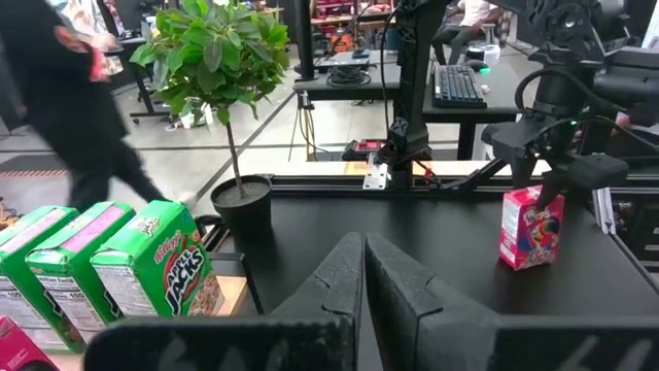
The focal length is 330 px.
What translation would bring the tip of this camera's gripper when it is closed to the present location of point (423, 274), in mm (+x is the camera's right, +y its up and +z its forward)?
(10, 0, -34)

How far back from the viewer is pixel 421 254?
588 millimetres

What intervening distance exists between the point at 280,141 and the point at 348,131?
67.3cm

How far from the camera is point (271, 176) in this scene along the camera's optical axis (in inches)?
33.62

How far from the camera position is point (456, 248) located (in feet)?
1.93

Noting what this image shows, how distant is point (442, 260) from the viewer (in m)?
0.57

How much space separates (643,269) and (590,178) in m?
0.25

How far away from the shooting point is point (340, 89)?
1.12 m

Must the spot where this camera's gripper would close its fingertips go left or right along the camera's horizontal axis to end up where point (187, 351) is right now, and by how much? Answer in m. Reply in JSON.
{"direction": "left", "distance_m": 0.026}

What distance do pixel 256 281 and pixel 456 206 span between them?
0.43 m

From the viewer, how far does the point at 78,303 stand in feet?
0.87

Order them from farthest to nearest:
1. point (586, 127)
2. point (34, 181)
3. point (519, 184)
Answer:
point (34, 181)
point (586, 127)
point (519, 184)

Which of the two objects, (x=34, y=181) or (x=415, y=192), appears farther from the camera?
(x=34, y=181)

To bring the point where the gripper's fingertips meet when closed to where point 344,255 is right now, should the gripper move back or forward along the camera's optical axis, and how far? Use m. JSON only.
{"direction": "back", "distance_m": 0.024}

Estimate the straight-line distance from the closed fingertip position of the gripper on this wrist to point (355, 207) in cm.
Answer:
62.1

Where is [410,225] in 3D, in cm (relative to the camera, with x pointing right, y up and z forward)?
(15.4, -7.2, 65.9)

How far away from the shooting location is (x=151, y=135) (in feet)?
12.27

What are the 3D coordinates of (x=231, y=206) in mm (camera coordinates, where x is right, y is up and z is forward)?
(-184, -32, 604)

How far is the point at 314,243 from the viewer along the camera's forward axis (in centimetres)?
64.1

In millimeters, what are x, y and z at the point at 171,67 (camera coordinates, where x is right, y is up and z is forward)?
(-210, 158, 432)

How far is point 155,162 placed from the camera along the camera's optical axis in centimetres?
312.3

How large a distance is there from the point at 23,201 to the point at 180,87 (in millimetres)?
3134

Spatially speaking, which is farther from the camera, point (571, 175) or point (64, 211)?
point (571, 175)

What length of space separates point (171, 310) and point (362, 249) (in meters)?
0.24

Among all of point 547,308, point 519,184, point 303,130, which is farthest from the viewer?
point 303,130

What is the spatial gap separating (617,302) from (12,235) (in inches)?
27.86

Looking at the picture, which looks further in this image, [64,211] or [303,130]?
[303,130]
